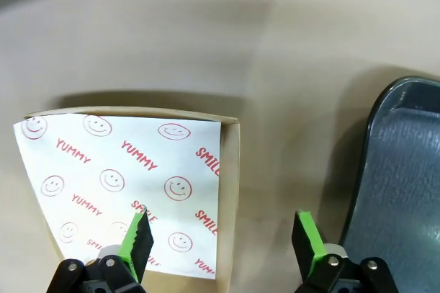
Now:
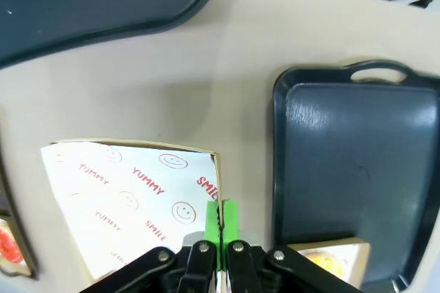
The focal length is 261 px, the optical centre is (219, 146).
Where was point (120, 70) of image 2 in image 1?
[52, 48]
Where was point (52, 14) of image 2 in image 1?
out of view
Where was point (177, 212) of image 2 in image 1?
moved
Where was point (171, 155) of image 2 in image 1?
moved
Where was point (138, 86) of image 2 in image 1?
[79, 80]
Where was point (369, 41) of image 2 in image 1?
out of view
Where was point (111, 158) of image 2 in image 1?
moved
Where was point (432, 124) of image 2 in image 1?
out of view
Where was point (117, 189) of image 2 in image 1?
moved
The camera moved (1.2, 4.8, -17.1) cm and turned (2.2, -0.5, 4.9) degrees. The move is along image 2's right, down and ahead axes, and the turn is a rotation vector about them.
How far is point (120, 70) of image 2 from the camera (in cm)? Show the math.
Same point in image 1: (52, 48)
Lens distortion: too large to triangulate
Depth ≈ 31.8 cm
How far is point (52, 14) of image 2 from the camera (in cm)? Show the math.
Same point in image 1: out of view, so can't triangulate
Depth ≈ 29.8 cm
